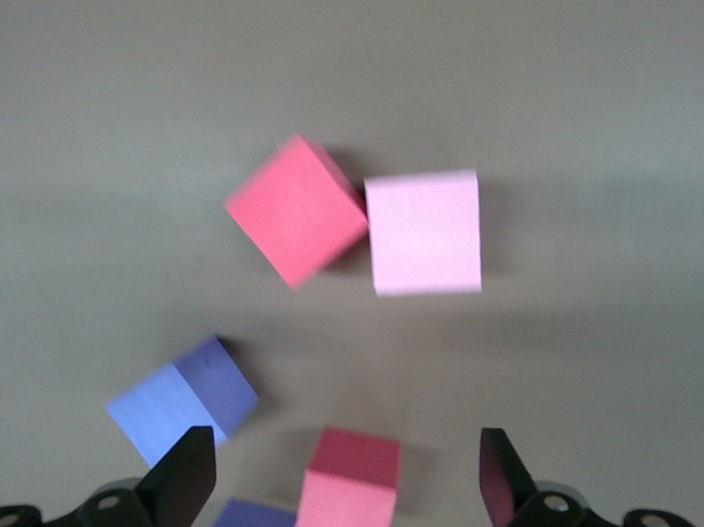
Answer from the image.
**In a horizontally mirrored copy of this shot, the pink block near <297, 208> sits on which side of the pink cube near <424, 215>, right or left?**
Right.

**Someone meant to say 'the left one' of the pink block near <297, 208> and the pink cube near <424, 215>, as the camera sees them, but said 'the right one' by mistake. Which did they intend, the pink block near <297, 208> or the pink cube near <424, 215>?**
The pink block.

